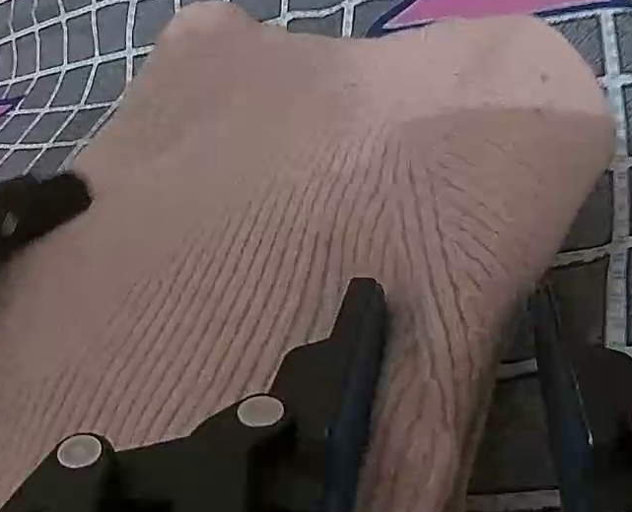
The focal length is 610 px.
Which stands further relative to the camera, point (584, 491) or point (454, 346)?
point (454, 346)

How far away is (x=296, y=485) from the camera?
0.261 ft

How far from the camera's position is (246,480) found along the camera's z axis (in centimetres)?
7.6

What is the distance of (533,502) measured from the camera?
0.129 metres

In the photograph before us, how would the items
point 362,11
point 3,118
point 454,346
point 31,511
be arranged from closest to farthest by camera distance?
point 31,511, point 454,346, point 362,11, point 3,118

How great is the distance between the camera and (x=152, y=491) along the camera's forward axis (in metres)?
0.079

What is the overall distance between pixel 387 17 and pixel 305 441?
243 mm

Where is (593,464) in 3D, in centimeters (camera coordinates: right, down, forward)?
(3.6, 3.0, 7.4)

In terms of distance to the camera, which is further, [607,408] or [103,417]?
[103,417]

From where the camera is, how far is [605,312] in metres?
0.154

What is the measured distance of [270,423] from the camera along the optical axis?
3.39 inches

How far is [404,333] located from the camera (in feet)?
0.399

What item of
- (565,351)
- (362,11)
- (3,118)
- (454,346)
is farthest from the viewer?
(3,118)

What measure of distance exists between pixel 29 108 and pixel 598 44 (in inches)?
15.77

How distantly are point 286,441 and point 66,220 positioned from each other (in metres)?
0.153

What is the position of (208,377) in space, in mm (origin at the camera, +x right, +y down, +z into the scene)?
(-25, 28, 135)

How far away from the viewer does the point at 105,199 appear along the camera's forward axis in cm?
21.6

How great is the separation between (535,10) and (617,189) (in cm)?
10.6

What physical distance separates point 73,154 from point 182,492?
1.033ft

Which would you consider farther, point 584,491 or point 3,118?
point 3,118

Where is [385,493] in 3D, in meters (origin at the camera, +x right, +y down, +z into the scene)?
(0.010, 0.042, 0.102)

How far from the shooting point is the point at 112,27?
0.388 m

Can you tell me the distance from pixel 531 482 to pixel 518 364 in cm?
3.5
